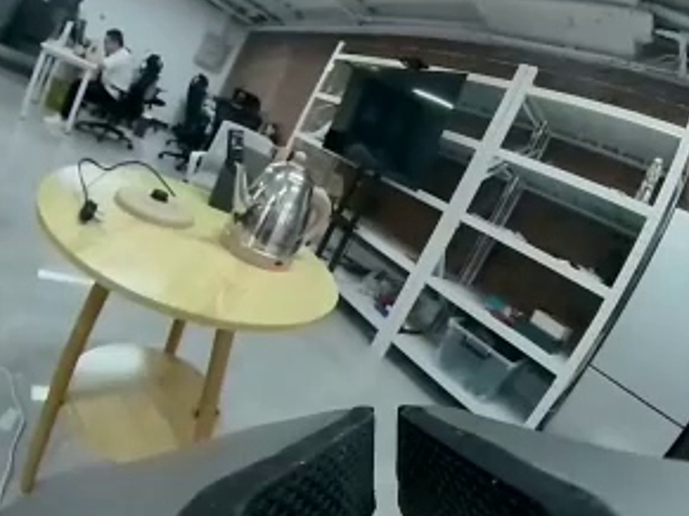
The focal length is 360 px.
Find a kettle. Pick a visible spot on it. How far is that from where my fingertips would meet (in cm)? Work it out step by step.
Where the fingertips would meet: pixel (407, 395), depth ≈ 11.0 cm
Kettle: pixel (282, 211), depth ≈ 65.2 cm
Forward = object depth - fingertip depth = 65.2 - 11.0 = 54.2 cm
Right of the fingertips ≈ -19.5 cm
Down from the fingertips ≈ -8.9 cm
Distance = √(forward² + right² + down²) = √(54.2² + (-19.5)² + (-8.9)²) = 58.3 cm
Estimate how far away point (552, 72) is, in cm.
253.9
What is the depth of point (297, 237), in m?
0.69
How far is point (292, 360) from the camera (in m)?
1.68
